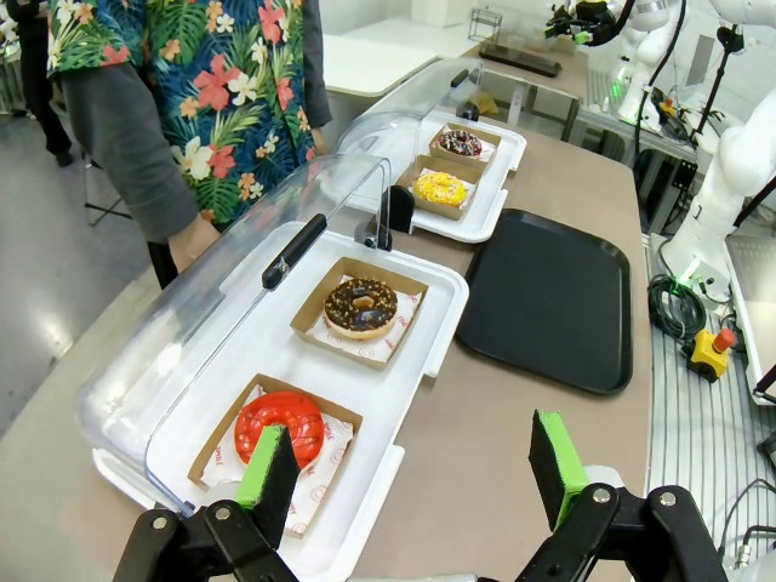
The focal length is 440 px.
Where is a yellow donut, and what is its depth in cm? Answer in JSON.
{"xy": [434, 187], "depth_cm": 74.3}
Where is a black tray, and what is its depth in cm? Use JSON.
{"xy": [548, 308], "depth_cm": 61.9}
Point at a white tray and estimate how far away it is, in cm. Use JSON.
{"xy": [475, 227], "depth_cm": 71.9}
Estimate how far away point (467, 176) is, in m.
0.828
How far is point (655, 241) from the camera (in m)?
1.038
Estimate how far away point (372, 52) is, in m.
1.387
